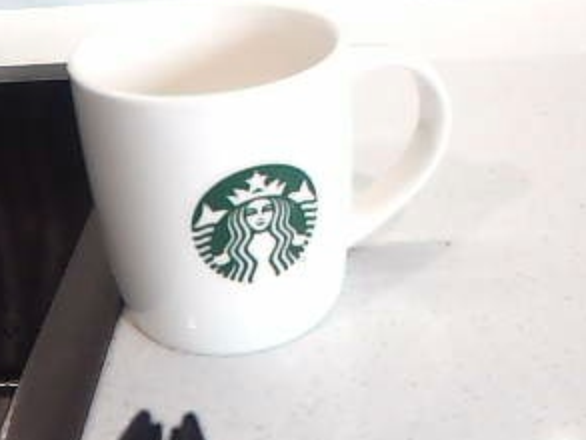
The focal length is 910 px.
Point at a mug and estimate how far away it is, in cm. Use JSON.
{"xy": [211, 111], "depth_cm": 24.2}
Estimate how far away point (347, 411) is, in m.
0.255
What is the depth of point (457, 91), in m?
0.445
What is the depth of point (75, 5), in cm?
61.5
